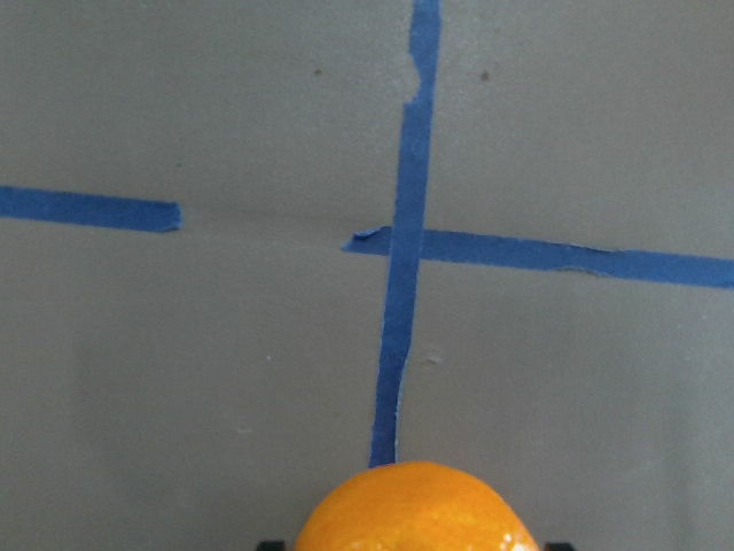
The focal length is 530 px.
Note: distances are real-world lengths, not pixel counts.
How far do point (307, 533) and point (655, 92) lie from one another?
0.580 ft

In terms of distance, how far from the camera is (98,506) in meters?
0.162

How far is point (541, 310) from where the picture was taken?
17.2 cm

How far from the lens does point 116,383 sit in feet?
0.538

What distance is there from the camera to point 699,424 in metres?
0.174

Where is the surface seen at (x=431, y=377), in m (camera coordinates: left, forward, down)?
(-0.020, 0.169, 0.033)

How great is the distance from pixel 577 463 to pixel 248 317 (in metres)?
0.116

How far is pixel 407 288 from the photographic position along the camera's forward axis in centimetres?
17.0

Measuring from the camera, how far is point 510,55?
0.175 meters

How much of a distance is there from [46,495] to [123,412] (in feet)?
0.111

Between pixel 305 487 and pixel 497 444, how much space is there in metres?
0.062

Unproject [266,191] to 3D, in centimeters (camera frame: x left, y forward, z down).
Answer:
(3.2, 16.9, -2.6)

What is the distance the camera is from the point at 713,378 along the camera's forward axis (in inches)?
6.88

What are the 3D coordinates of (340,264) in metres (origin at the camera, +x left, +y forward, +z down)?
(0.009, 0.169, -0.003)

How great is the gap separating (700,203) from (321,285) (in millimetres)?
129

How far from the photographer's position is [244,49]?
170 millimetres

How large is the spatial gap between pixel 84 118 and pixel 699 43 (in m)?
0.204

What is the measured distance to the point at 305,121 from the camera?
17.0 centimetres
